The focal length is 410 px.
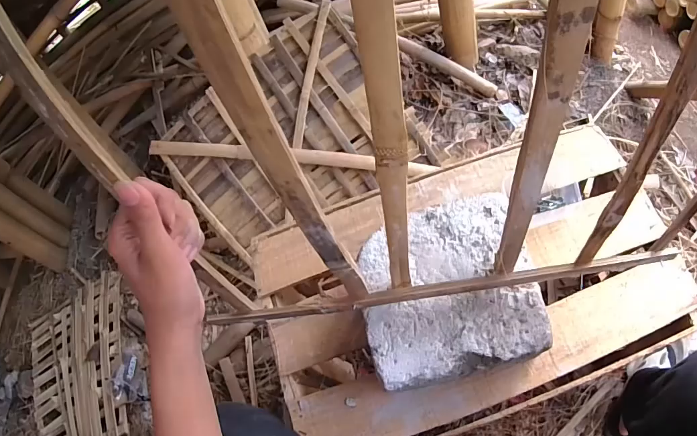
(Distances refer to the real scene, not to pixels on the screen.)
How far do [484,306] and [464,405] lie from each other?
0.454 ft

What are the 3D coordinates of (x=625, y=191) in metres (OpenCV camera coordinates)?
(0.193, -0.027, 0.245)

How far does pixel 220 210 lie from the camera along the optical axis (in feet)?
3.18

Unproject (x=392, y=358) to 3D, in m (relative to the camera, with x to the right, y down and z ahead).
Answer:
(0.044, 0.144, 0.408)

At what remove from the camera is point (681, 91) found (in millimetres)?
156

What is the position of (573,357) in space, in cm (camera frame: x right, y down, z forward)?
(27.8, 17.0, 43.6)

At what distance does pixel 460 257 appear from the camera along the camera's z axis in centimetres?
43.7

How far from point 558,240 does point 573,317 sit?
111mm

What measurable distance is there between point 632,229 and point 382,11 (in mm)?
548

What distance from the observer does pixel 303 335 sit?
54.4 cm

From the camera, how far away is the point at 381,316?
43.2 centimetres

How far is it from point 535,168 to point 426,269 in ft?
0.75

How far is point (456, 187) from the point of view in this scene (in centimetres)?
59.2

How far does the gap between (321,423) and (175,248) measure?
33.3 cm

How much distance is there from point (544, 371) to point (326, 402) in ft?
0.93

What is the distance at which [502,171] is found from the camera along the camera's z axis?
1.888 feet

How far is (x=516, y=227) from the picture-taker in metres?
0.31

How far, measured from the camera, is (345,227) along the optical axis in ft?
2.02
